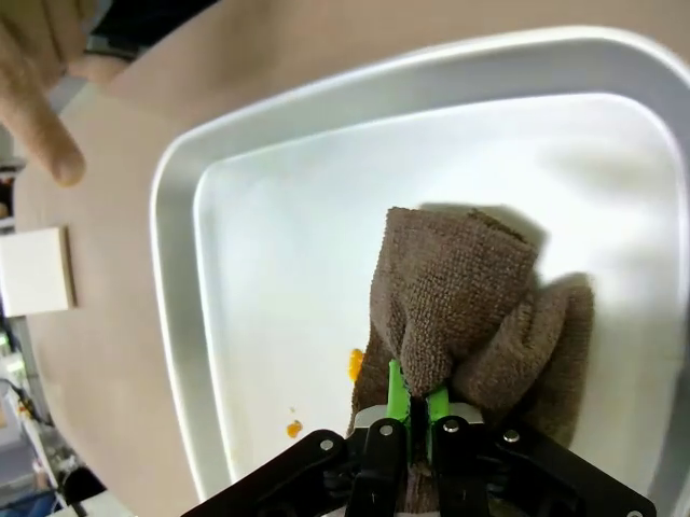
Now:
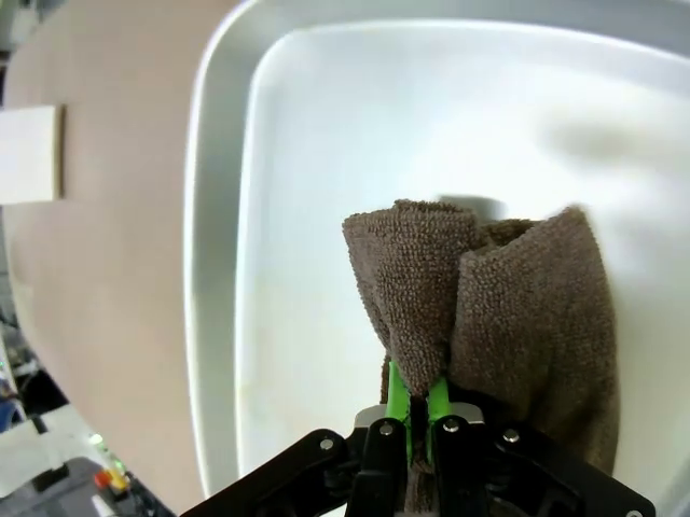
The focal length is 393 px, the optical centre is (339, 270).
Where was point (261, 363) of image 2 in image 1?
[239, 430]
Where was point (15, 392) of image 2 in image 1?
[56, 486]
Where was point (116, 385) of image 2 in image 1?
[141, 465]
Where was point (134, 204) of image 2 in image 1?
[131, 310]
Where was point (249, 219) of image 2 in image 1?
[211, 315]
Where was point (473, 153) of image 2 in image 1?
[346, 243]
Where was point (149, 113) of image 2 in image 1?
[131, 235]
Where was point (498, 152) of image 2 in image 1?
[363, 238]
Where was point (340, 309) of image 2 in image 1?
[282, 379]
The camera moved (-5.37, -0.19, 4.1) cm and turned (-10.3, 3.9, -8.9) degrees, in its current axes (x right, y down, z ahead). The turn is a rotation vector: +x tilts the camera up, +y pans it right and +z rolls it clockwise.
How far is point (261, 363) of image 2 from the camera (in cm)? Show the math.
In image 1: (239, 430)
Lens distortion: too large to triangulate
Depth ≈ 21.7 cm
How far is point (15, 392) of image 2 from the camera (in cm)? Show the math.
In image 1: (56, 486)
Lens distortion: too large to triangulate
Depth ≈ 155.0 cm
